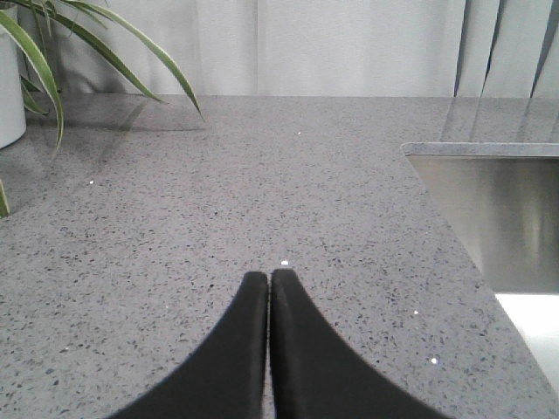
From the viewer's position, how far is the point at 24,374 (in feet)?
0.704

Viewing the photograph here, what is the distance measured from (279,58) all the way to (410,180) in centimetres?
32.3

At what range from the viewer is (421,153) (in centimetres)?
49.3

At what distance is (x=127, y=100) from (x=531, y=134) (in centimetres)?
53.5

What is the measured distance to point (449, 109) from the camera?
588mm

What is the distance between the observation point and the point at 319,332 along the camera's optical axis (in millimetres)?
84

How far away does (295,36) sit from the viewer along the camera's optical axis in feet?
2.044

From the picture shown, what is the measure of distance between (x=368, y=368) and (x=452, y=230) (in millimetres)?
283

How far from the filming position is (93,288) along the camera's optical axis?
0.886 feet

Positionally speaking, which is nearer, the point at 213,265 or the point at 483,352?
the point at 483,352

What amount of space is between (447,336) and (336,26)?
1.611ft

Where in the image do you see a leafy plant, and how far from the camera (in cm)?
(37, 60), 38.1 cm

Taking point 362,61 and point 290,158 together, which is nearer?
point 290,158

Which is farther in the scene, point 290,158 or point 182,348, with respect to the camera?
point 290,158

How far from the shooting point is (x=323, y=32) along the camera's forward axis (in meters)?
0.618

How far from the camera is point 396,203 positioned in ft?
1.193

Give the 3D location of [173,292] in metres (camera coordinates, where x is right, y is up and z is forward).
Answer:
(-0.058, -0.063, 0.266)

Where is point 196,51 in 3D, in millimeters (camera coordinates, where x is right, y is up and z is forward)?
(-107, 208, 650)
